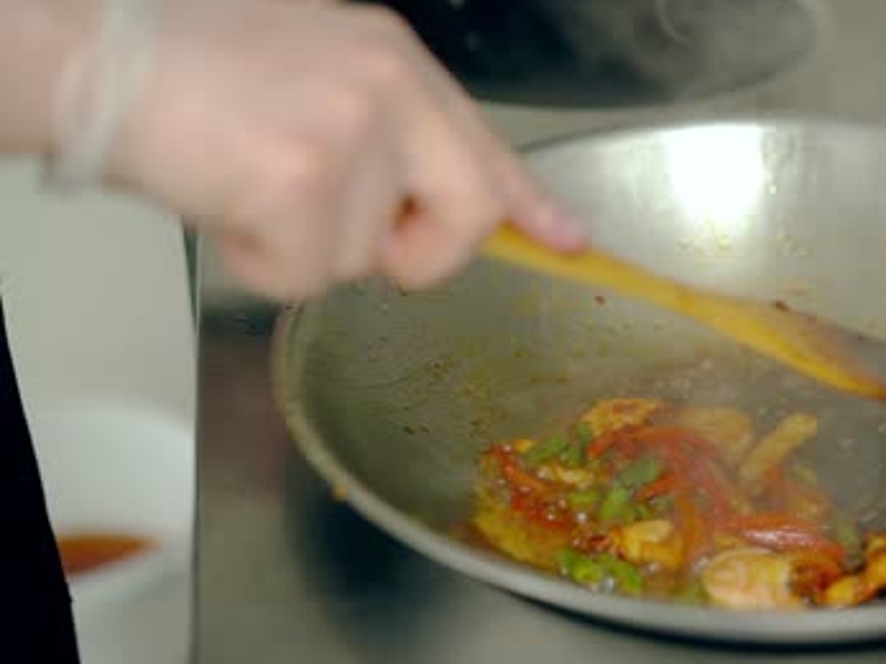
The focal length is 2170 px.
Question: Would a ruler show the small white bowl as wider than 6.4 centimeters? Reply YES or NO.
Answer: YES

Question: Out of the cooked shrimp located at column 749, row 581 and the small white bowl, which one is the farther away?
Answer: The small white bowl

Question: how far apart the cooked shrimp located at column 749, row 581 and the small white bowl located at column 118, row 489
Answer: Roughly 59.7 centimeters

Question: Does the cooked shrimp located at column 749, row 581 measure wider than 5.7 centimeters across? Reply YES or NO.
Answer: NO

